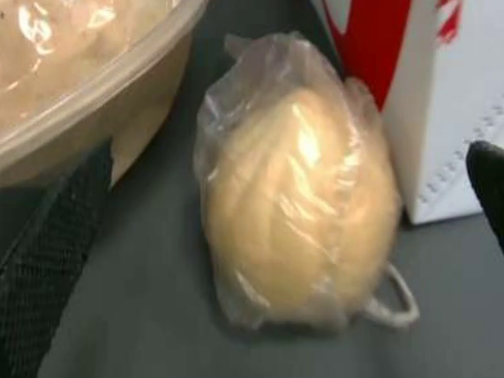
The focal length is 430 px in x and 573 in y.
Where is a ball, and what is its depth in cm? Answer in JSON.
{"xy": [300, 197], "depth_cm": 14.5}
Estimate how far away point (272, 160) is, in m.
0.149
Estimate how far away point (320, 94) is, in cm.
15.8
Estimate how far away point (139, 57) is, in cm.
17.4
